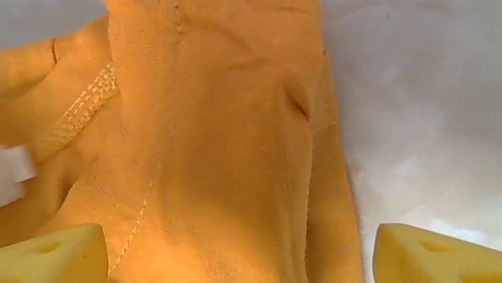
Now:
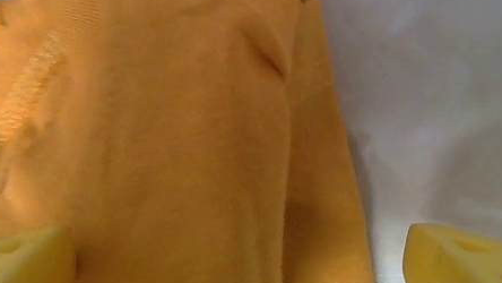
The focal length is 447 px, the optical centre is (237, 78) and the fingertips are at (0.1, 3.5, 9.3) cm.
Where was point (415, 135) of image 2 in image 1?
[398, 166]
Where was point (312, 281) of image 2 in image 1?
out of view
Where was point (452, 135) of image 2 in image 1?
[428, 168]
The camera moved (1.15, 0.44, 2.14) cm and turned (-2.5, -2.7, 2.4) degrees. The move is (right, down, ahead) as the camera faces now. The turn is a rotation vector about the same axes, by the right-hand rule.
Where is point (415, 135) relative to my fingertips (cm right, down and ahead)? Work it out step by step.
Match in image 1: (398, 166)
Lens distortion: small, but there's too little parallax to triangulate reliably
Depth ≈ 10.2 cm
Right of the camera = (x − centre x) × depth / focal length = (415 − 237) × 10.2 / 447 = 4.1 cm
Down from the camera = (y − centre y) × depth / focal length = (135 − 78) × 10.2 / 447 = 1.3 cm
From the fingertips = (right, down, depth) − fingertips = (4.1, 1.3, 10.2) − (0.1, 3.5, 9.3) = (4.0, -2.2, 0.9) cm
Between the fingers? no
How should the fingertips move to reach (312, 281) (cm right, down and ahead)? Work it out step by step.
Match in image 1: out of view, so can't triangulate
Depth ≈ 10.4 cm
Right of the camera = (x − centre x) × depth / focal length = (312 − 237) × 10.4 / 447 = 1.7 cm
Down from the camera = (y − centre y) × depth / focal length = (281 − 78) × 10.4 / 447 = 4.7 cm
From the fingertips = (right, down, depth) − fingertips = (1.7, 4.7, 10.4) − (0.1, 3.5, 9.3) = (1.6, 1.2, 1.1) cm
Between the fingers? maybe
